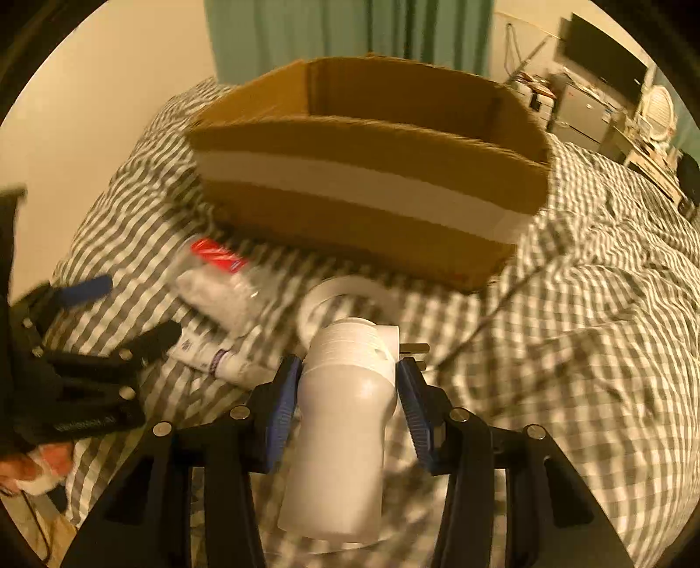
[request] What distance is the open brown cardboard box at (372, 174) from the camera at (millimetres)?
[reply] It's about 155 millimetres away.
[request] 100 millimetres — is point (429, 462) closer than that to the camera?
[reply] Yep.
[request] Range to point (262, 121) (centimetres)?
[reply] I'd say 13.9 centimetres.
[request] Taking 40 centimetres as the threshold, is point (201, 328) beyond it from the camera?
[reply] Nope.
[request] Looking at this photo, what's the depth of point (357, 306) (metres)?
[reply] Around 0.237 metres.
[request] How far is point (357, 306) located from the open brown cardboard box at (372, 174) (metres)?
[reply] They're about 0.118 metres apart.
